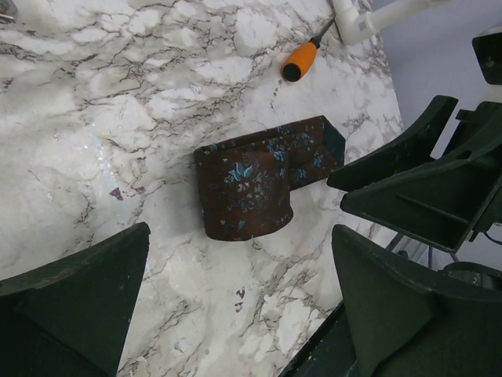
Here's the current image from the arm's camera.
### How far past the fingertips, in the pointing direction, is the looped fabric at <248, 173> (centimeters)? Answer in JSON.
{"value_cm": 6.2}

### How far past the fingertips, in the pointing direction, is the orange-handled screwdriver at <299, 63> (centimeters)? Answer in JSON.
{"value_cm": 24.8}

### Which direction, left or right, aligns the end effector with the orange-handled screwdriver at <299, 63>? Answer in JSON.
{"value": "right"}

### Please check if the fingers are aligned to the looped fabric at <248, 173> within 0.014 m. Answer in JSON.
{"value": false}

